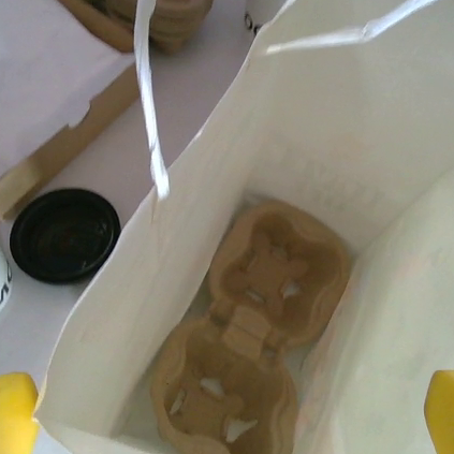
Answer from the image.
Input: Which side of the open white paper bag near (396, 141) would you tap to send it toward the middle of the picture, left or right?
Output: right
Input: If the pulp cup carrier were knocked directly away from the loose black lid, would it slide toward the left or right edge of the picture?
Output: right
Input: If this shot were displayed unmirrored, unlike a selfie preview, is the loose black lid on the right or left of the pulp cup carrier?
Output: left
